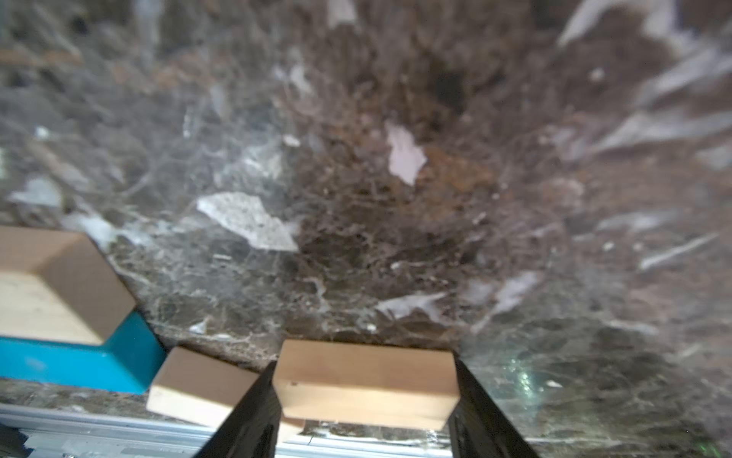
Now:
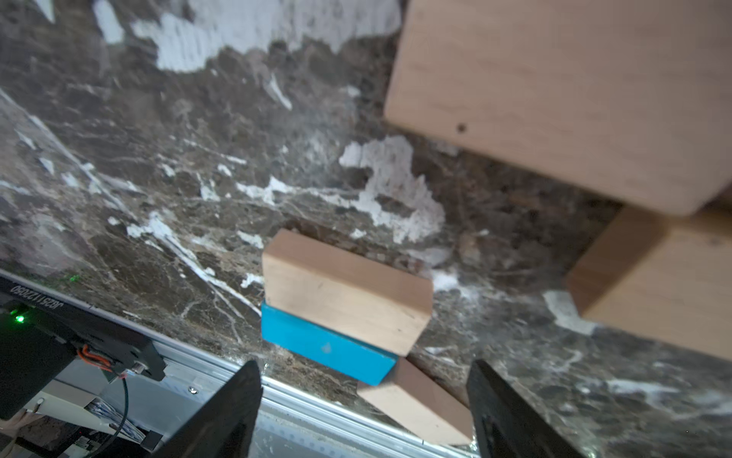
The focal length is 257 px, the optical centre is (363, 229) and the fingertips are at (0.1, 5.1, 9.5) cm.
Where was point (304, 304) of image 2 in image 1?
out of view
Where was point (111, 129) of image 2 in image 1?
out of view
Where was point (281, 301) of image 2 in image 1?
out of view
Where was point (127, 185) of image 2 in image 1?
out of view
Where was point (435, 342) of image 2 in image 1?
[188, 318]
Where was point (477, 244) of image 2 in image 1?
[59, 156]
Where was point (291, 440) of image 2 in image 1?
out of view
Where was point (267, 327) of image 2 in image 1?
out of view
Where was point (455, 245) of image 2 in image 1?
[42, 167]
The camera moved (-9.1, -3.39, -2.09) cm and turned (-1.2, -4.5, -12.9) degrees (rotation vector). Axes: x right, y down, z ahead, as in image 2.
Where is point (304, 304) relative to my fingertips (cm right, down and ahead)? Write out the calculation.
Match in image 1: out of view, so can't triangulate
Depth ≈ 9.8 cm
Right of the camera ≈ -2.2 cm
Down from the camera ≈ 2.6 cm
From the fingertips = (right, down, depth) - fingertips = (-2.2, 2.6, 9.8) - (0.1, 5.1, 9.5) = (-2.3, -2.5, 0.3) cm
Between the fingers? no
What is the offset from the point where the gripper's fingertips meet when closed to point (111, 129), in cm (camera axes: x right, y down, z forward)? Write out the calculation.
Match in image 1: out of view, so can't triangulate
Depth ≈ 9.2 cm
Right of the camera ≈ -9.1 cm
Down from the camera ≈ -3.4 cm
From the fingertips = (right, down, depth) - fingertips = (-9.1, -3.4, 9.2) - (0.1, 5.1, 9.5) = (-9.2, -8.5, -0.3) cm
Between the fingers? no
